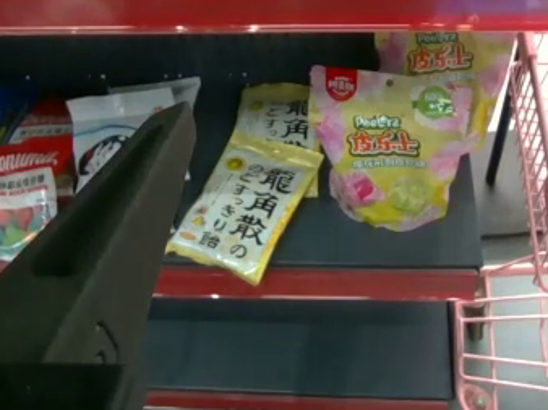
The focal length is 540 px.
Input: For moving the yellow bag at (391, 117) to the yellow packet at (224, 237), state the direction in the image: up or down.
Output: Down
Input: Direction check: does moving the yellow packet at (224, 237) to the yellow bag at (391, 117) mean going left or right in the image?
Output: Right
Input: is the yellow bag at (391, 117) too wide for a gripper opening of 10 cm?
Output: Yes
